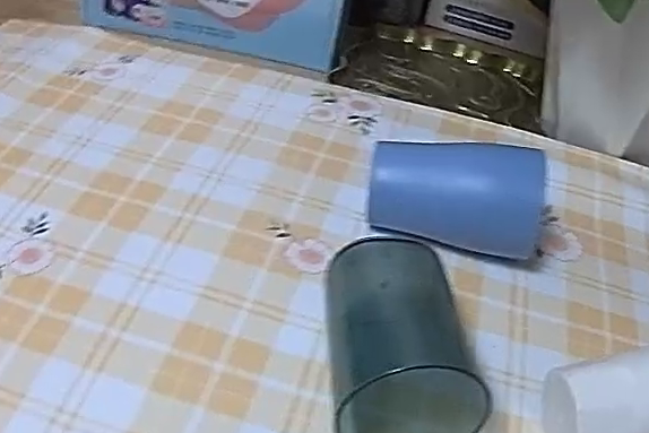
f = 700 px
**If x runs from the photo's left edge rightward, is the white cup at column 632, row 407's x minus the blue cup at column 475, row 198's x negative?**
No.

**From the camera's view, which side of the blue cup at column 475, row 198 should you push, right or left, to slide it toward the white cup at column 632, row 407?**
Left.

